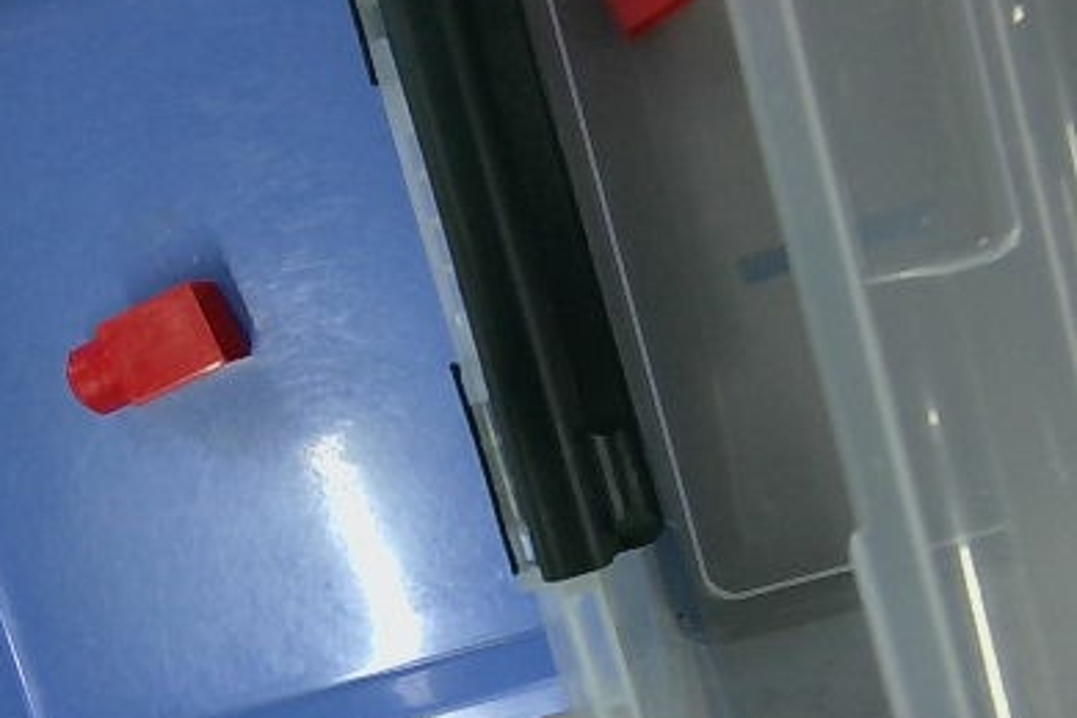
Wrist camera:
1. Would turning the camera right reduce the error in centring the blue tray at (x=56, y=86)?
no
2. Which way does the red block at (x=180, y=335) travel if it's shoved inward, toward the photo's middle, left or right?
right
